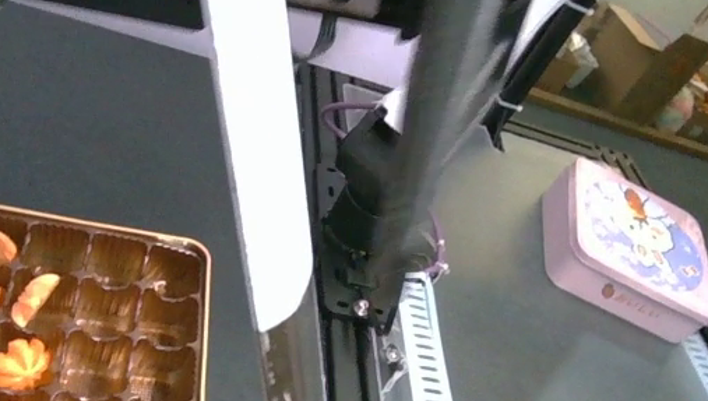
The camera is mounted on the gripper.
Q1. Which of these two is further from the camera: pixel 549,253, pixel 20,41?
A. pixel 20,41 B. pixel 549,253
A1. B.

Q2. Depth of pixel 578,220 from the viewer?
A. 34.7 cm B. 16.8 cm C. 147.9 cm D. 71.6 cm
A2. D.

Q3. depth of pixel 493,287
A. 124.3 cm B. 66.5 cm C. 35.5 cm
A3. B.

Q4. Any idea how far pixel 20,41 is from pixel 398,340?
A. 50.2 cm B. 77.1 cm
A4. A.

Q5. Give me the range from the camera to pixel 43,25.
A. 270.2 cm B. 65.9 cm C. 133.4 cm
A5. B.

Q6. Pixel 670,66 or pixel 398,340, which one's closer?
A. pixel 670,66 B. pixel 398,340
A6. B.

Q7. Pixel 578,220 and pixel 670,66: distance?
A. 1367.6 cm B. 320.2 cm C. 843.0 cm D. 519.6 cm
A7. B.

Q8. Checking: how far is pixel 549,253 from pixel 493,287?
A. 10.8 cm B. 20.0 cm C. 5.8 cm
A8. A.

